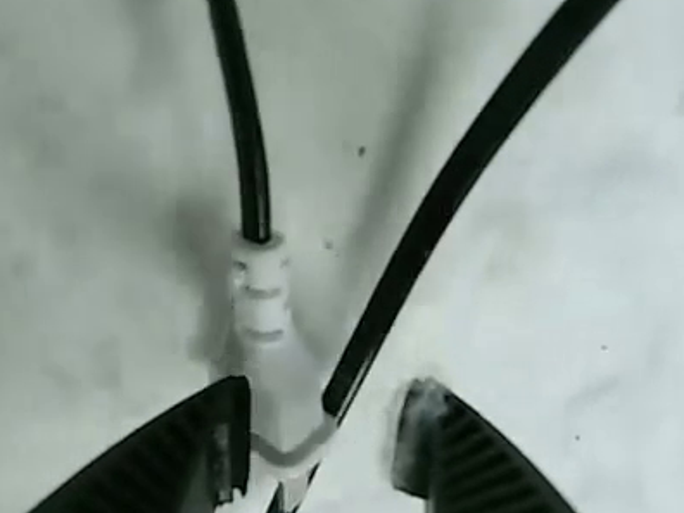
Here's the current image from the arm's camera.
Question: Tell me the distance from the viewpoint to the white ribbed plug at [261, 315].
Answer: 12.3 cm

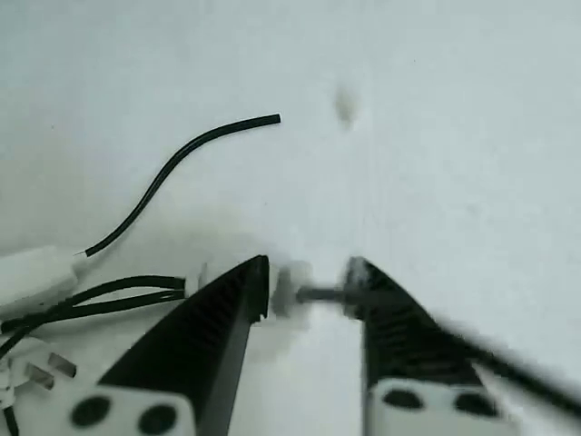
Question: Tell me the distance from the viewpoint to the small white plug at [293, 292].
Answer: 20.5 cm

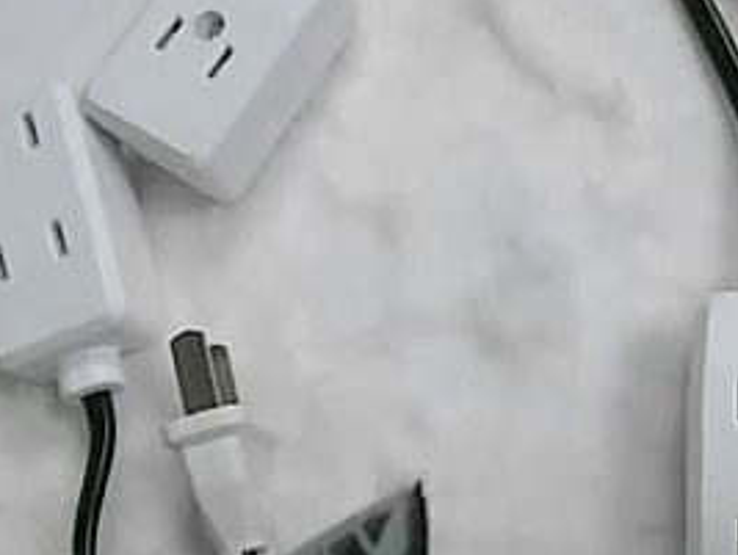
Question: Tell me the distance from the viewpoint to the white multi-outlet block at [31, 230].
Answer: 20.6 cm

